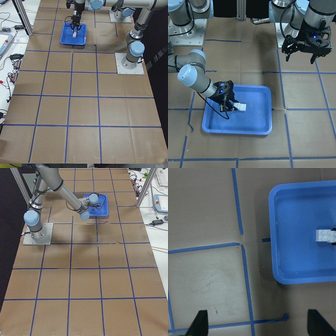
(1) If the end effector should aim straight at the blocks at [327, 235], what in-plane move is needed? (in inches)
Solution: right by 8.2 inches and up by 3.0 inches
(2) How far must the end effector move forward until its tips are level with the blocks at [327, 235]? (in inches)
Solution: 11.4 inches
